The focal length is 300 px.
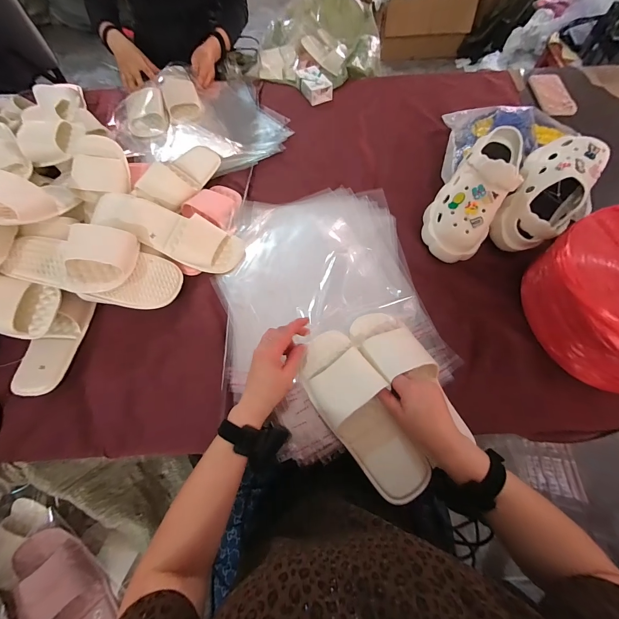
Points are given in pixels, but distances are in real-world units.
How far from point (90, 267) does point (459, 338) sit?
2.202 feet

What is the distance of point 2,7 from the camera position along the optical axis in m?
1.020

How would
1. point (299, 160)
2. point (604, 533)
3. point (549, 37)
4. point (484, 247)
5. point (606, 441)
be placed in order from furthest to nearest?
point (549, 37) → point (606, 441) → point (604, 533) → point (299, 160) → point (484, 247)

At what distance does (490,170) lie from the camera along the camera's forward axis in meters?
0.541

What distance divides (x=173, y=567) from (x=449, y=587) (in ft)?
0.922

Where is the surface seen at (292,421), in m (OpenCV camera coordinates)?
(-0.028, 0.184, 0.493)

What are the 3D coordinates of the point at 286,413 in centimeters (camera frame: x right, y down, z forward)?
(-3.7, 17.2, 49.7)

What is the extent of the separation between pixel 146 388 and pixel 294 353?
10.77 inches

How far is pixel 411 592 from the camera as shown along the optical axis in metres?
0.230

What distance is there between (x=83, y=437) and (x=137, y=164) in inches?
22.11

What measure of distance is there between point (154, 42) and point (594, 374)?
1571 mm

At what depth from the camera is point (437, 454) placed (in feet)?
1.253

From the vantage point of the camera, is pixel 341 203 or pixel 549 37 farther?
pixel 549 37

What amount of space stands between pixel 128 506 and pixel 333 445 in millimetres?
386

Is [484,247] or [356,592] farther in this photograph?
[484,247]

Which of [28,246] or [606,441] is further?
[606,441]

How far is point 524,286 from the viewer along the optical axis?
577 millimetres

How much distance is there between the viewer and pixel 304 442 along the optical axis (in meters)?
0.481

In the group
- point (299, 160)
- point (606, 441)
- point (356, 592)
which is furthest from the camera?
point (606, 441)

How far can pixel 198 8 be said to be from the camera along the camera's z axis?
95.4 cm

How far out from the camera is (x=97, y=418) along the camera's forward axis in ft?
1.623

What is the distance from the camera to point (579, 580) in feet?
0.989

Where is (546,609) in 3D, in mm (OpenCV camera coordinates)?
(212, 268, 266)
